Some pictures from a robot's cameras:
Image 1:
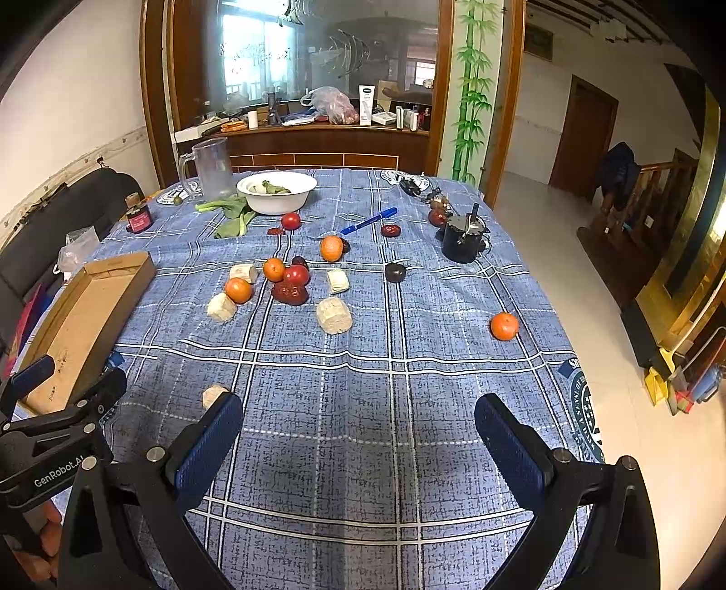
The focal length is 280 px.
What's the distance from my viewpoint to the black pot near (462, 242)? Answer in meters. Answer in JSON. {"estimate_m": 0.353}
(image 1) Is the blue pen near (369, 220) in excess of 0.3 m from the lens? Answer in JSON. {"estimate": true}
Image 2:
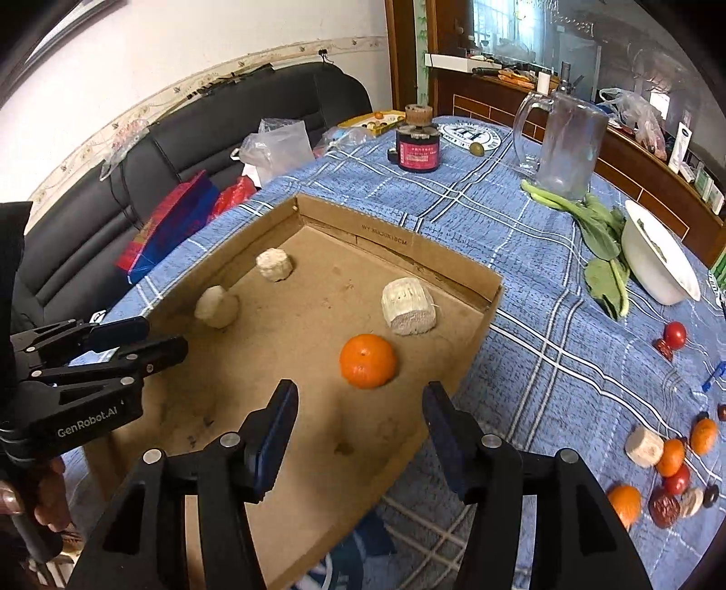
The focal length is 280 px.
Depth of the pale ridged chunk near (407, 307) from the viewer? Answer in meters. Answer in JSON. {"estimate_m": 0.170}
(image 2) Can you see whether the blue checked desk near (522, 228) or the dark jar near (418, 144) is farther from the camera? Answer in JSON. {"estimate": "dark jar"}
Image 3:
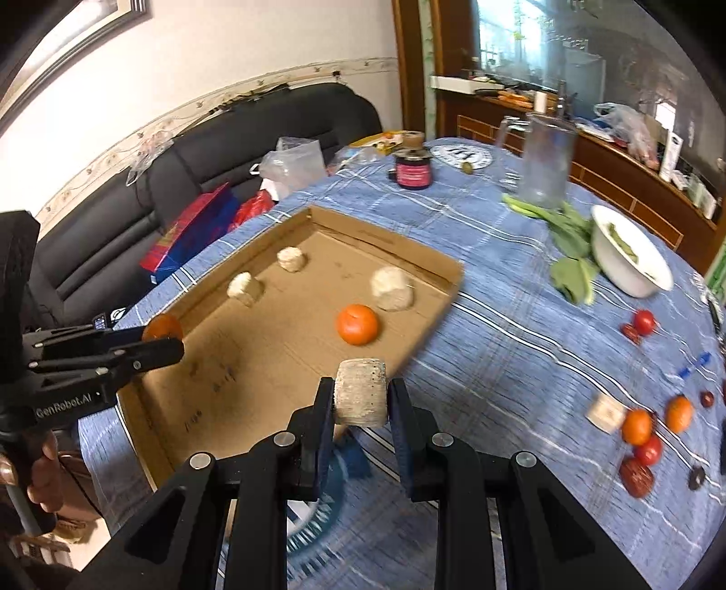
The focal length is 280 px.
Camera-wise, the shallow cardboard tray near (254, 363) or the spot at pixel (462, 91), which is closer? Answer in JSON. {"estimate": "shallow cardboard tray near (254, 363)"}
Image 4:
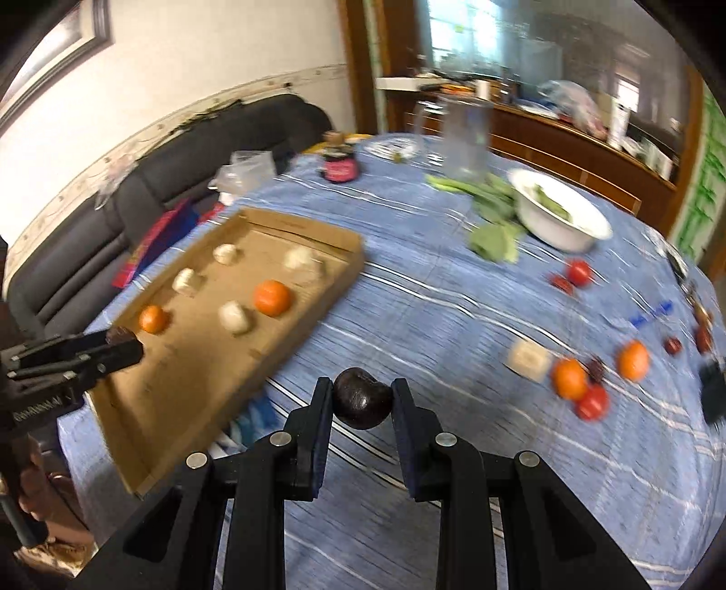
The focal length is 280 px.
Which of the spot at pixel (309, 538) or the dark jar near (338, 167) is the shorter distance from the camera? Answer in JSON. {"estimate": "spot at pixel (309, 538)"}
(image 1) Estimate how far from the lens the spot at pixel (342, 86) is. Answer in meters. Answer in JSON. {"estimate_m": 0.874}
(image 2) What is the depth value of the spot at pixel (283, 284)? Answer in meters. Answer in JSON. {"estimate_m": 0.229}
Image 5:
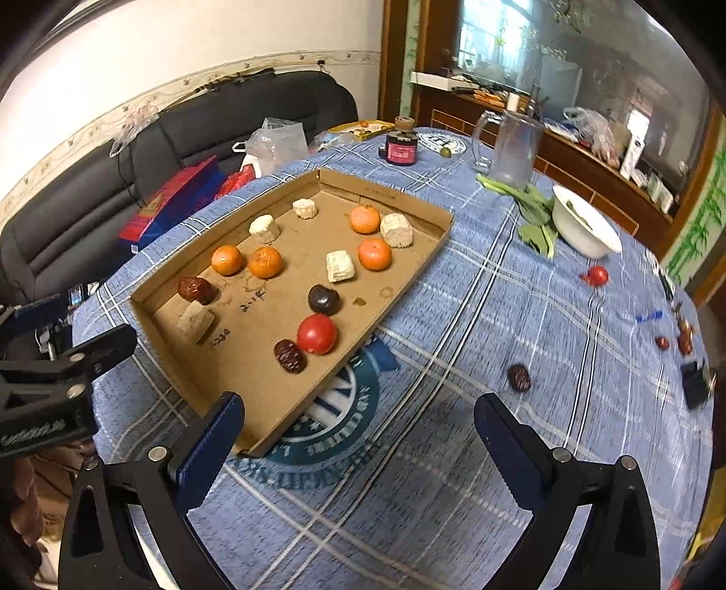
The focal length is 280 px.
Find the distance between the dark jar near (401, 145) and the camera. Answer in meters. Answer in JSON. {"estimate_m": 0.417}
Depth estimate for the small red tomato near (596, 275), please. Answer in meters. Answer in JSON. {"estimate_m": 0.283}
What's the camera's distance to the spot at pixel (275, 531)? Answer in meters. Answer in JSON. {"estimate_m": 0.137}
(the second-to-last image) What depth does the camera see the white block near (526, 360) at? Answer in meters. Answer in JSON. {"estimate_m": 0.178}
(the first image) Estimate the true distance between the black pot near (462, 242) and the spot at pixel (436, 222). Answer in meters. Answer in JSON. {"estimate_m": 0.128}
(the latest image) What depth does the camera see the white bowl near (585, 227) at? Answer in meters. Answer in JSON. {"estimate_m": 0.278}
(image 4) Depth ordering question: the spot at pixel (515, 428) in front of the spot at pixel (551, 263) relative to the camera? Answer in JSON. {"estimate": true}
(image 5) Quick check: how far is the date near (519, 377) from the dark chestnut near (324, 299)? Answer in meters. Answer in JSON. {"estimate_m": 0.178}
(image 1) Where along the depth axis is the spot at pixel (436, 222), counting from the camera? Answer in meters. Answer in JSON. {"estimate_m": 0.463}
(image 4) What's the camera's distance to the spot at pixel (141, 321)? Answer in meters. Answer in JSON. {"estimate_m": 0.246}
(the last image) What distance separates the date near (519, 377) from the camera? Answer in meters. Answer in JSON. {"estimate_m": 0.201}
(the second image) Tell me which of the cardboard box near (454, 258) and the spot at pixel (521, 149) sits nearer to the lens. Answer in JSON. {"estimate": "cardboard box near (454, 258)"}
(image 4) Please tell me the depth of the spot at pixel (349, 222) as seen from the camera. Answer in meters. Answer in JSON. {"estimate_m": 0.342}
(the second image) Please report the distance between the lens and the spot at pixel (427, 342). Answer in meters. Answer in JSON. {"estimate_m": 0.187}
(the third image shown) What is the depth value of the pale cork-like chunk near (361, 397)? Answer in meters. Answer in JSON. {"estimate_m": 0.101}
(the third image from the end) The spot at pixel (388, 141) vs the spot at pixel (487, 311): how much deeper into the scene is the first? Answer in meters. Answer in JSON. {"estimate_m": 0.820}
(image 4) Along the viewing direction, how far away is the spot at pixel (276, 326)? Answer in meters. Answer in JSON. {"estimate_m": 0.249}
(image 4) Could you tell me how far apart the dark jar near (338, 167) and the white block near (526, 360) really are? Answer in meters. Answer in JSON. {"estimate_m": 0.391}
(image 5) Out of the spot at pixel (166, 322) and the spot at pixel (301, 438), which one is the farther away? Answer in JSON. {"estimate": "spot at pixel (166, 322)"}
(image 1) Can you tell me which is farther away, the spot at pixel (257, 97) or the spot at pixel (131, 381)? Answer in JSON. {"estimate": "spot at pixel (257, 97)"}
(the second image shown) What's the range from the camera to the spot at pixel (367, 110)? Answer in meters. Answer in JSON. {"estimate_m": 1.044}
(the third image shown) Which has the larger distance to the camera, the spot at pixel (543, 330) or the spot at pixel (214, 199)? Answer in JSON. {"estimate": "spot at pixel (214, 199)"}
